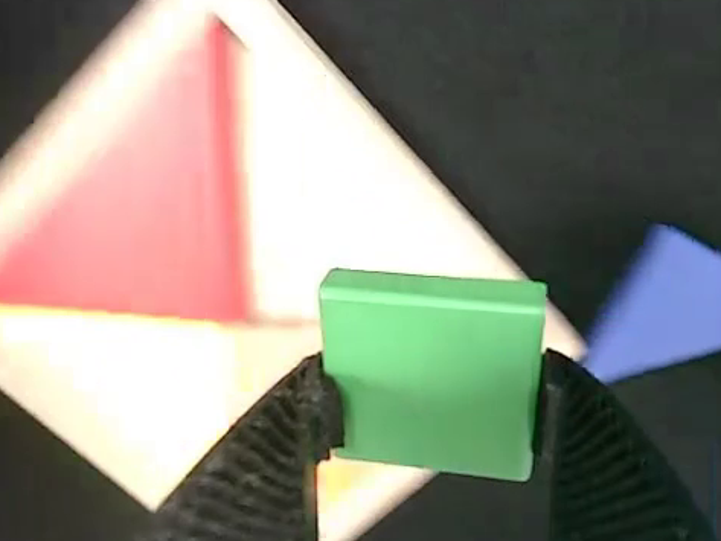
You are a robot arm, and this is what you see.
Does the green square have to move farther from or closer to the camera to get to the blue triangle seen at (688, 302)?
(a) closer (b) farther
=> (b)
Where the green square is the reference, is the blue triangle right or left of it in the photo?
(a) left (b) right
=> (b)
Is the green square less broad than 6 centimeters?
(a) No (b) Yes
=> (b)
